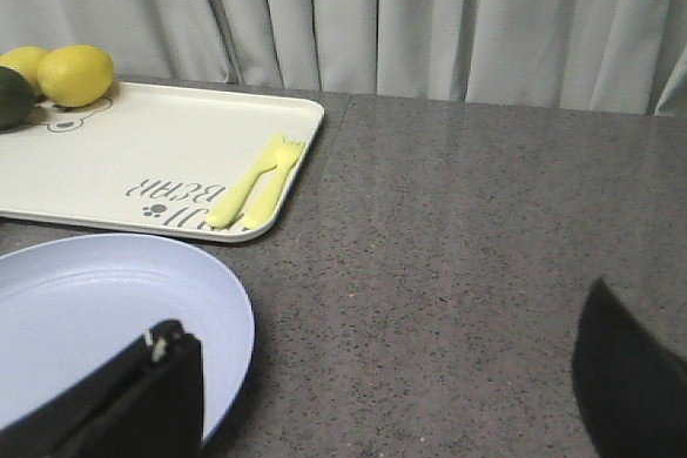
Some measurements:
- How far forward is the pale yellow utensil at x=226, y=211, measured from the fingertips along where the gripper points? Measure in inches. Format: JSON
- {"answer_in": 14.3}
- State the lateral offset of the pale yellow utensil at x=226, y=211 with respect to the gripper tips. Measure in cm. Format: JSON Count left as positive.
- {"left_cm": 13.1}
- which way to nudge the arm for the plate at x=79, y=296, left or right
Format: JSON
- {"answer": "left"}
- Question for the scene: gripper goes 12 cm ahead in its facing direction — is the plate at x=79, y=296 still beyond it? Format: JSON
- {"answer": true}
